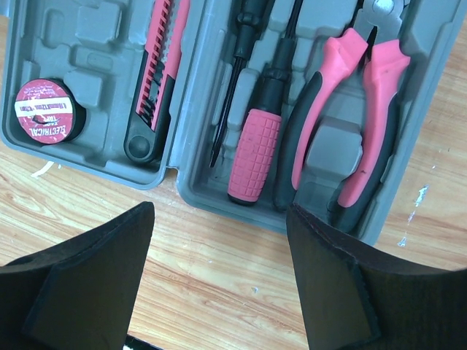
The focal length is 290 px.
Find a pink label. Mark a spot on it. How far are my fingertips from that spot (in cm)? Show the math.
Where the fingertips would meet: pixel (219, 210), depth ≈ 14.9 cm
Pink label: pixel (42, 105), depth ≈ 18.5 cm
Forward = object depth - fingertip depth = 18.5 - 14.9 = 3.6 cm
Right of the fingertips ≈ -11.8 cm
Down from the fingertips ≈ -6.4 cm
Distance = √(forward² + right² + down²) = √(3.6² + (-11.8)² + (-6.4)²) = 13.9 cm
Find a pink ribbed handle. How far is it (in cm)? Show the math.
Pixel: (260, 134)
Edge pixels: (241, 199), (266, 111)
Size in pixels = √((266 - 241)² + (199 - 111)²) = 91 px
True size ≈ 5.3 cm
Distance from the camera = focal length · true size / size in pixels = 290 · 5.3 / 91 = 16.9 cm
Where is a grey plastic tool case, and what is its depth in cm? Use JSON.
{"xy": [85, 43], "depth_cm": 18.1}
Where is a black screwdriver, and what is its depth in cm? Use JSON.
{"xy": [249, 20], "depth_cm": 15.6}
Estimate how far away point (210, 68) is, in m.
0.16
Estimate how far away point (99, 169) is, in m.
0.18
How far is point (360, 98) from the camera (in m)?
0.17
